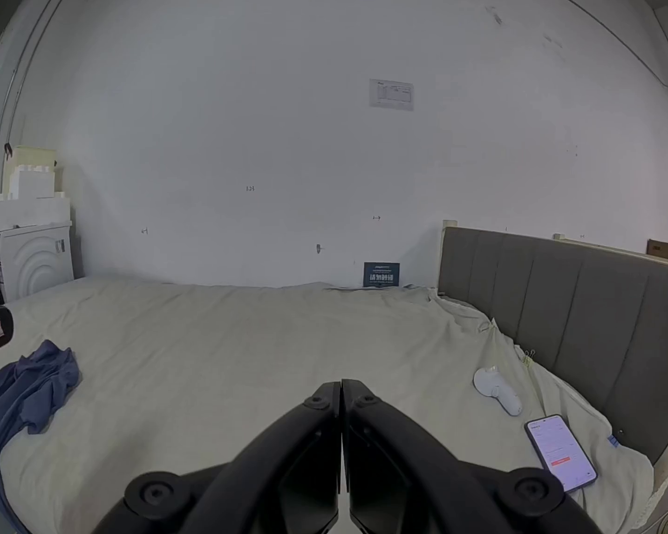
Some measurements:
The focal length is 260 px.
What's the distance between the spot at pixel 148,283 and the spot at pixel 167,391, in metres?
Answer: They're about 0.917 m apart.
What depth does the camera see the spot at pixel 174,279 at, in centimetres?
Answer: Somewhere near 126.7 cm.
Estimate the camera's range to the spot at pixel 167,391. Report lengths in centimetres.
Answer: It's about 41.7 cm away.
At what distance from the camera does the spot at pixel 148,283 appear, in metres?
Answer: Close to 1.102 m.
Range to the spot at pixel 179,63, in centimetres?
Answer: The depth is 104.3 cm.
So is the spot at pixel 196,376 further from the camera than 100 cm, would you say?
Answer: Nope
